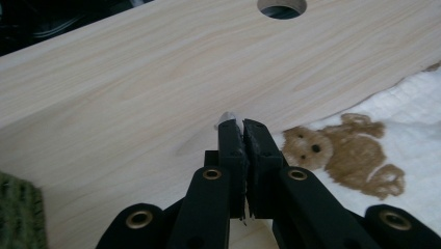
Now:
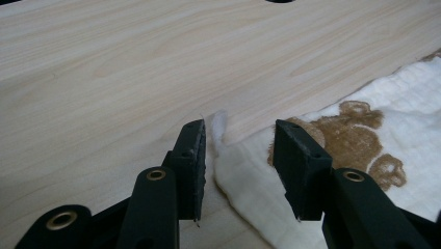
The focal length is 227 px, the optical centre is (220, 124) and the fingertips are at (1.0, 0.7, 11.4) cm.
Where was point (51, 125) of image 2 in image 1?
[88, 142]
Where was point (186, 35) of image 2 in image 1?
[198, 57]
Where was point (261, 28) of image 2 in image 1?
[267, 45]
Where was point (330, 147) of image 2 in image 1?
[337, 156]
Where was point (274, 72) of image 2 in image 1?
[277, 87]
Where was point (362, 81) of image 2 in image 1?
[363, 94]
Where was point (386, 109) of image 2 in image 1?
[387, 121]
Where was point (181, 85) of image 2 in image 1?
[193, 104]
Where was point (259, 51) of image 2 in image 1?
[264, 68]
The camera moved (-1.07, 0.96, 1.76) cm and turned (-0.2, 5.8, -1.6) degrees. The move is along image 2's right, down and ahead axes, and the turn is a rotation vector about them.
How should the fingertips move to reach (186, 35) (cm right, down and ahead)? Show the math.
Same point in image 1: (198, 57)
Lens distortion: small
With the camera's turn undone = (198, 57) rotated by (0.2, -5.8, 1.6) degrees = (176, 54)
Shift in y = 54 − 35 = 19 px
Pixels from centre = 54 − 124 = -70 px
Depth = (focal length × move down − pixels from centre × move ahead) ÷ shift = (227 × 0.96 − (-70) × 1.76) ÷ 19 = (217.92 − (-123.2)) ÷ 19 = 341.12 ÷ 19 = 18.0 cm
Right of the camera = (x − centre x) × depth ÷ focal length = (186 − 220) × 18.0 ÷ 227 = -2.7 cm
Down from the camera = (y − centre y) × depth ÷ focal length = (35 − 124) × 18.0 ÷ 227 = -7.1 cm
Offset = (right, down, depth) − fingertips = (-2.7, -7.1, 18.0) − (1.0, 0.7, 11.4) = (-3.7, -7.8, 6.6) cm
Is that point where the fingertips would close? no
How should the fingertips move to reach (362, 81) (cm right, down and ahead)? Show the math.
Same point in image 1: (363, 94)
Lens distortion: small
With the camera's turn undone = (363, 94) rotated by (0.2, -5.8, 1.6) degrees = (334, 98)
Shift in x = 334 − 362 = -28 px
Pixels from centre = 334 − 220 = 114 px
Depth = (focal length × move right − pixels from centre × move ahead) ÷ shift = (227 × (-1.07) − 114 × 1.76) ÷ (-28) = (-242.89 − 200.64) ÷ (-28) = -443.53 ÷ (-28) = 15.8 cm
Right of the camera ≈ 10.0 cm
Down from the camera ≈ -3.1 cm
Offset = (right, down, depth) − fingertips = (10.0, -3.1, 15.8) − (1.0, 0.7, 11.4) = (9.0, -3.8, 4.4) cm
Is that point where the fingertips would close? no
